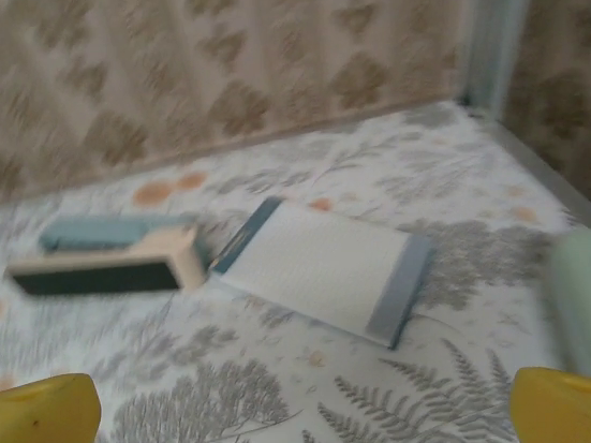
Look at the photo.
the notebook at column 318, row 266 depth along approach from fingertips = 20.1 cm
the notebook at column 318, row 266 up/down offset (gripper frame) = 8.2 cm down
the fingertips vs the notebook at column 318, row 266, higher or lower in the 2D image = Lower
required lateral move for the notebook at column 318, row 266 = Right
